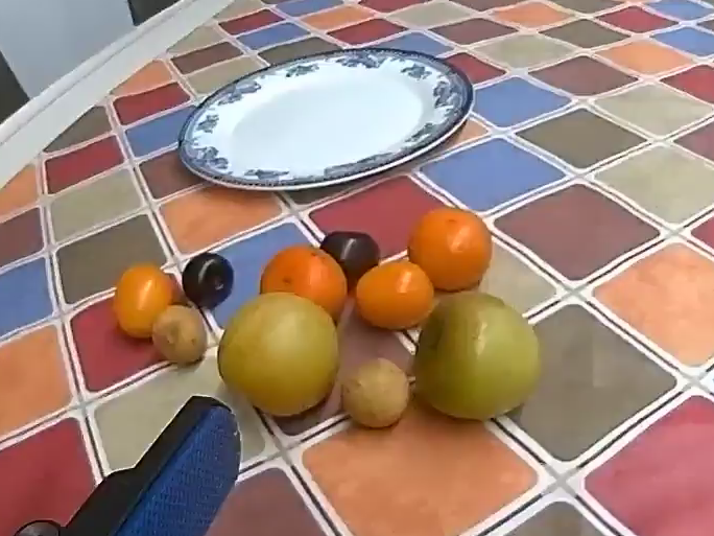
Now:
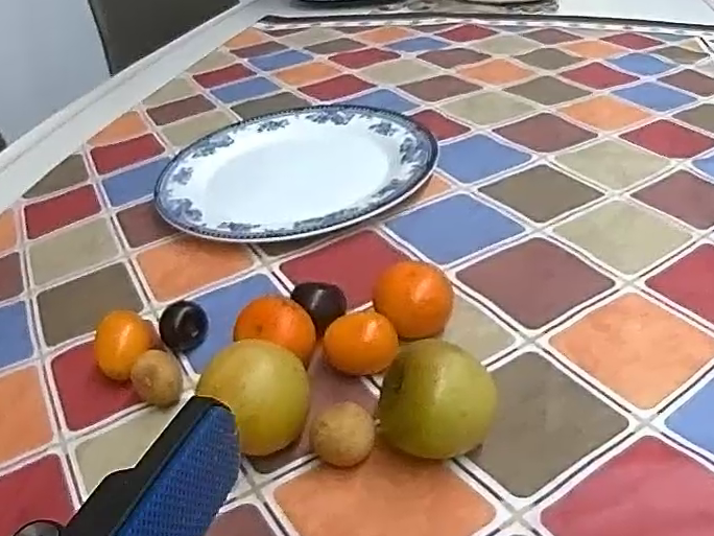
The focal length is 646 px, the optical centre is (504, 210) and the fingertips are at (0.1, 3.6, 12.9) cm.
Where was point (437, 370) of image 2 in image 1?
[477, 325]
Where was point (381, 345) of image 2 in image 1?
[416, 297]
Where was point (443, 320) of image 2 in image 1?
[481, 270]
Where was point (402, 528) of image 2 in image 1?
[440, 493]
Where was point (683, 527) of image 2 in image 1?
out of view
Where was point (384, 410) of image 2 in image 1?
[420, 366]
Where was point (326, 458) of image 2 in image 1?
[358, 419]
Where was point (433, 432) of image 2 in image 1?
[472, 391]
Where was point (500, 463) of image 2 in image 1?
[542, 423]
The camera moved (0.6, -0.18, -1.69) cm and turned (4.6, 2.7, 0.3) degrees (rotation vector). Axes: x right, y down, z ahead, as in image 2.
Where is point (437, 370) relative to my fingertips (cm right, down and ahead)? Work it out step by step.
Same point in image 1: (477, 325)
Lens distortion: too large to triangulate
Estimated depth ≈ 24.5 cm
Right of the camera = (x - centre x) × depth / focal length = (437 - 504) × 24.5 / 646 = -2.5 cm
Down from the camera = (y - centre y) × depth / focal length = (370 - 210) × 24.5 / 646 = 6.1 cm
From the fingertips = (right, down, depth) - fingertips = (-2.5, 6.1, 24.5) - (0.1, 3.6, 12.9) = (-2.6, 2.5, 11.6) cm
Is that point where the fingertips would close? no
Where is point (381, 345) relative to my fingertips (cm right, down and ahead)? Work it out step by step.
Same point in image 1: (416, 297)
Lens distortion: small
Corrected for the turn = (416, 297) rotated by (-4.6, -2.7, -0.3) degrees = (384, 352)
Parallax in y = 352 - 345 = 7 px, too small to triangulate
Estimated depth ≈ 29.2 cm
Right of the camera ≈ -5.7 cm
Down from the camera ≈ 6.2 cm
From the fingertips = (right, down, depth) - fingertips = (-5.7, 6.2, 29.2) - (0.1, 3.6, 12.9) = (-5.8, 2.6, 16.3) cm
Is that point where the fingertips would close? no
